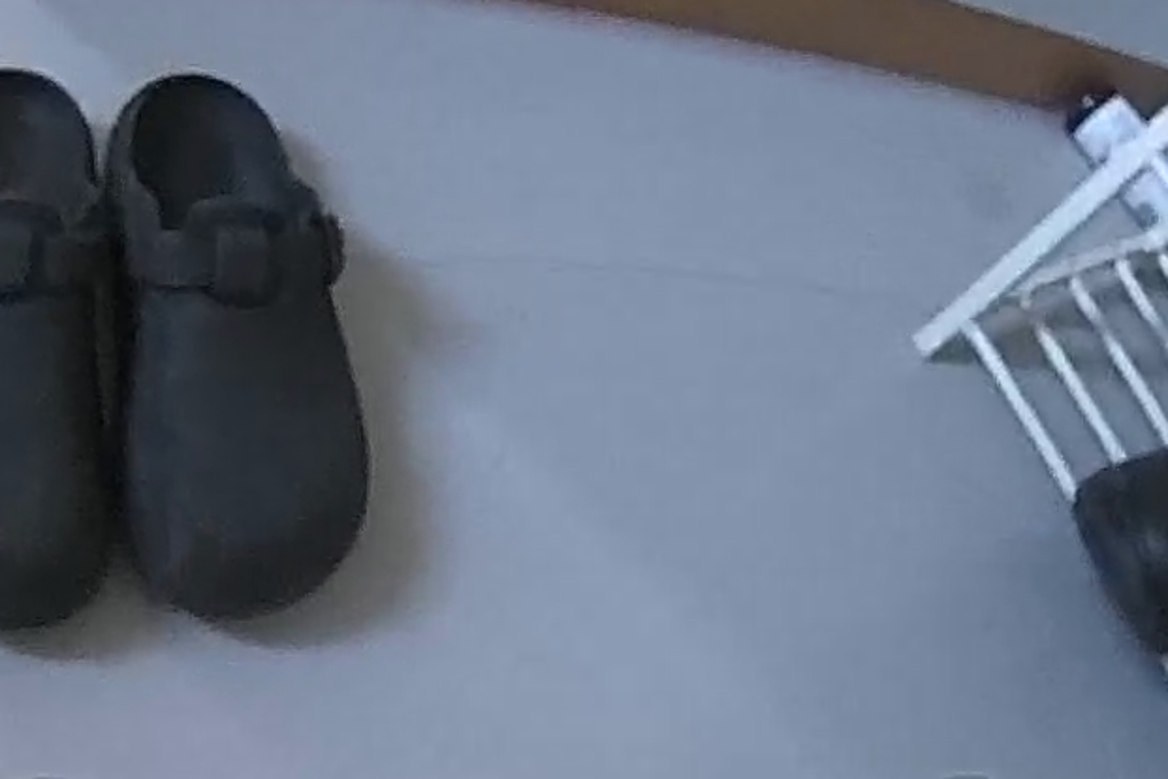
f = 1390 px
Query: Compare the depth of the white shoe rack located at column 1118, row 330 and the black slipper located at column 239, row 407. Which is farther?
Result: Looks like the white shoe rack.
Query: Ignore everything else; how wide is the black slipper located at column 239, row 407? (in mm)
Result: I'd put it at 99mm.
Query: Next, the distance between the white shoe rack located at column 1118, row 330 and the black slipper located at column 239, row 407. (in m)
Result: I get 0.65m.
